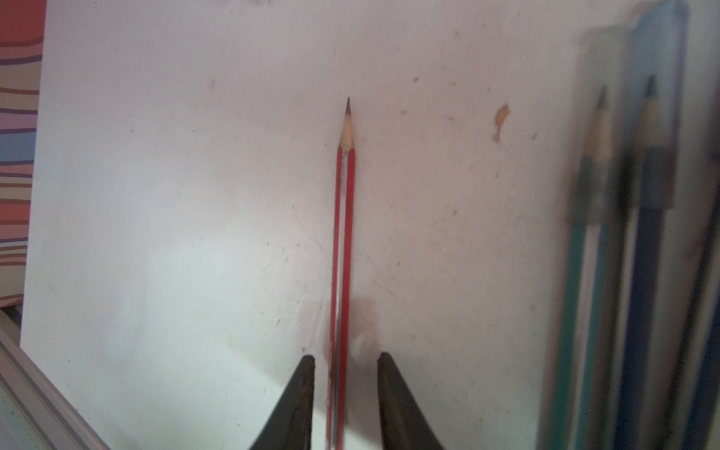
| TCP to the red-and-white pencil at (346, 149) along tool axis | 4 centimeters |
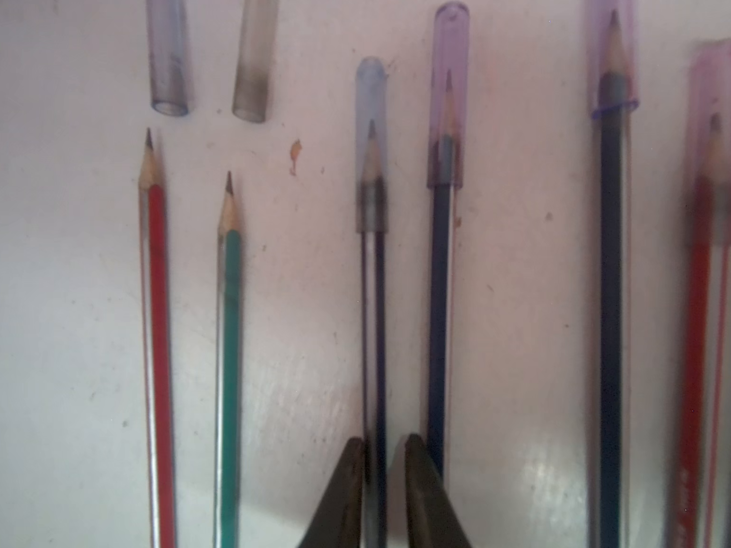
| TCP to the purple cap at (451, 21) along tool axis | 5 centimeters |
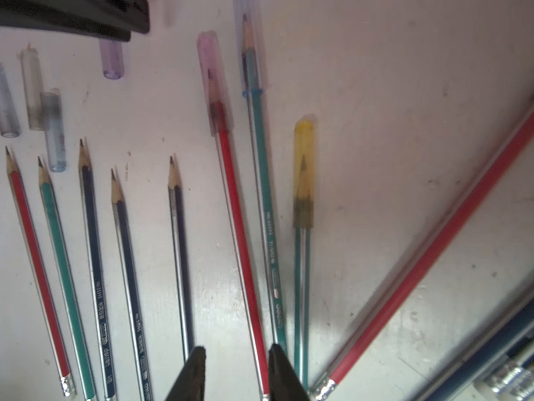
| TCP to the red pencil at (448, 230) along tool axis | 3 centimeters |
